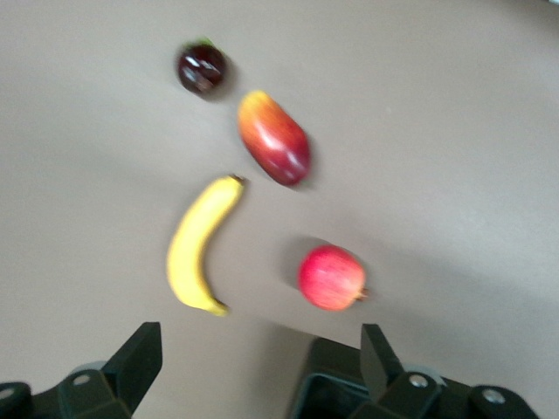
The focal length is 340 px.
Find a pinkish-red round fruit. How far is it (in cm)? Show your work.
Position in the image: (330, 274)
Endpoints: (307, 255), (353, 301)
Span in pixels = sqrt((353 - 307)^2 + (301 - 255)^2) = 65 px
Physical span ≈ 7.6 cm
Distance = focal length * physical span / span in pixels = 340 * 7.6 / 65 = 39.8 cm
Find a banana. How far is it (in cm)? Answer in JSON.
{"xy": [208, 211], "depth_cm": 42.3}
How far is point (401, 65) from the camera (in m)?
0.42
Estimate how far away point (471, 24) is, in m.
0.40
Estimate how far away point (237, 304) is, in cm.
47.1
